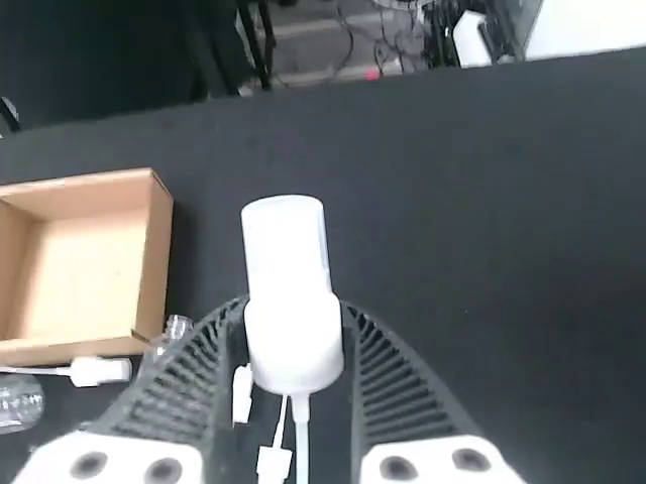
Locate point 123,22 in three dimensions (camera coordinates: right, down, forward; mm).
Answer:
(-272, -302, 649)

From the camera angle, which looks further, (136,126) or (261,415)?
(136,126)

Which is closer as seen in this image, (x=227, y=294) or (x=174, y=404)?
(x=174, y=404)

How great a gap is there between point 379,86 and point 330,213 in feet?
0.46

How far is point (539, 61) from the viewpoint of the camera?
41.8 centimetres

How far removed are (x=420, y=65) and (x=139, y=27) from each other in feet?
2.61

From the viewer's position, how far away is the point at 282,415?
329mm

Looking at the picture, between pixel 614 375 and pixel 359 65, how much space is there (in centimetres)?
112.3

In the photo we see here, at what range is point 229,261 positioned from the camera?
38.5 cm

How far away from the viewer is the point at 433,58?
3.828 feet

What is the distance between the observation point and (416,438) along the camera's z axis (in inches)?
3.27

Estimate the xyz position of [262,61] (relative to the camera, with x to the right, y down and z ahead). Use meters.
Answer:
(-0.138, -0.453, 1.181)

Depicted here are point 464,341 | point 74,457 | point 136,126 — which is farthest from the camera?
point 136,126

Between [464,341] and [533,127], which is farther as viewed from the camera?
[533,127]

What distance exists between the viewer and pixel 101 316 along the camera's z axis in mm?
380

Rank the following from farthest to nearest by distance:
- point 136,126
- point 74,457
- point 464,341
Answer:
point 136,126
point 464,341
point 74,457

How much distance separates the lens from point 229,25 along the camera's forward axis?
0.85 metres

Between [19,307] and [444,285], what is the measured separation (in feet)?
1.17

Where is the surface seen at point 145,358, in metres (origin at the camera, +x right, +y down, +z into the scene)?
(-0.126, 0.090, 0.340)

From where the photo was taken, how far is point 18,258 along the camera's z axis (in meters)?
0.41

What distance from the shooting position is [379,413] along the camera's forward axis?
8.9 centimetres

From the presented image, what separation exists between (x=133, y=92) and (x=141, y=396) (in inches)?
29.97

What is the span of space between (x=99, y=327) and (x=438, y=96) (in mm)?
355
